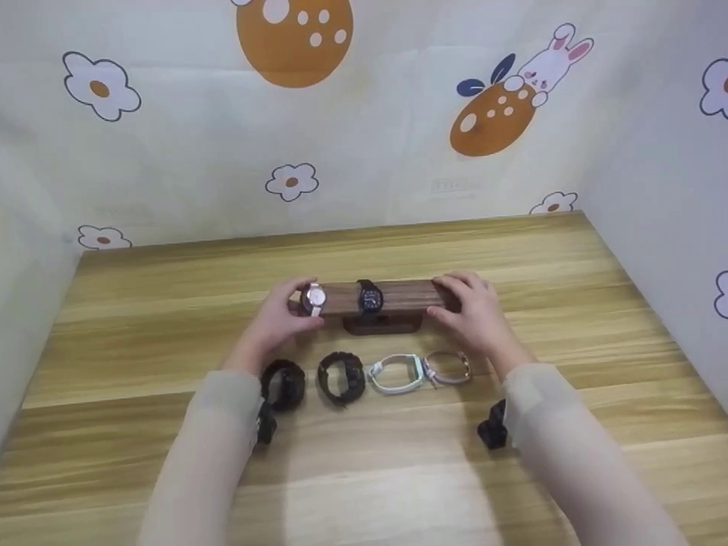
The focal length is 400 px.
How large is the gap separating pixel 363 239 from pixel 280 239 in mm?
160

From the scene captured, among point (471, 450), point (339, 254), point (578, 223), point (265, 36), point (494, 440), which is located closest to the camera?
point (265, 36)

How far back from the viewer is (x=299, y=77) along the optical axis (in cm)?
48.2

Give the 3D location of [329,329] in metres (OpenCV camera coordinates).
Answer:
(-0.057, 0.092, 0.644)

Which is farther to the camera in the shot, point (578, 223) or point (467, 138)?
point (578, 223)

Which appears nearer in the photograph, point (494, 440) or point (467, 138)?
point (494, 440)

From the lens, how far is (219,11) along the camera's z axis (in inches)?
16.53

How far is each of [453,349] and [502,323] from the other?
122mm

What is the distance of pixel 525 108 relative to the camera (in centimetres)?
61.3

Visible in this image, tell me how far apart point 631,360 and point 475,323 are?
0.918 feet

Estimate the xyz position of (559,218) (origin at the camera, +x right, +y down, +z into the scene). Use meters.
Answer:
(0.388, -0.108, 0.817)

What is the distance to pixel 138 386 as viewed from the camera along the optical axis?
56.0 centimetres

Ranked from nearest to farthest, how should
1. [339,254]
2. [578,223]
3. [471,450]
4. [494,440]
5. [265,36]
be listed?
[265,36] < [494,440] < [471,450] < [339,254] < [578,223]

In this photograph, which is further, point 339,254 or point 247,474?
point 339,254

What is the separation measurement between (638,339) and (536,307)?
15.0 cm

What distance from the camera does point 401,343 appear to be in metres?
0.641

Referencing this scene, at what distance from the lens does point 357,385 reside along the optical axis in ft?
1.802

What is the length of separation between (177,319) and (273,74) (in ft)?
1.316

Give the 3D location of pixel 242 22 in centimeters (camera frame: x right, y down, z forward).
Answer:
(-13.6, -27.7, 42.9)

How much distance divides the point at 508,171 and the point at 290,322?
18.90 inches

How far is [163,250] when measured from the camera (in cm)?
73.5

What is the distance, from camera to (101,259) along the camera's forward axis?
2.353 feet

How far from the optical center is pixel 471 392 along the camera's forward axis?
594mm
